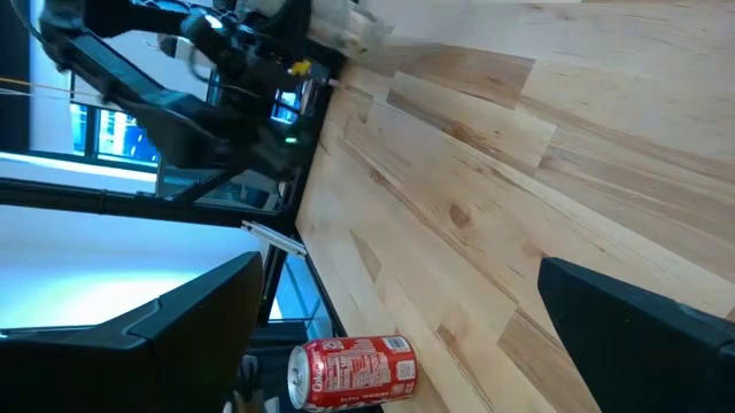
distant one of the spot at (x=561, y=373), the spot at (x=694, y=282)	The spot at (x=561, y=373).
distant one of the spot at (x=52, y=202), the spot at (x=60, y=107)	The spot at (x=60, y=107).
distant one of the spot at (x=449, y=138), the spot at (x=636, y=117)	The spot at (x=449, y=138).
